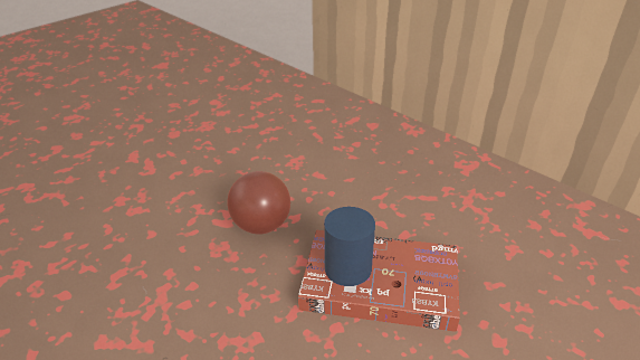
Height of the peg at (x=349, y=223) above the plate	0.03 meters
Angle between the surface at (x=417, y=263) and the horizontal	0°
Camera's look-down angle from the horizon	37°
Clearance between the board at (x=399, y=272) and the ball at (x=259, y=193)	0.02 meters
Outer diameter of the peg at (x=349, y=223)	0.03 meters
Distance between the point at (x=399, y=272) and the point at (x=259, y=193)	0.09 meters
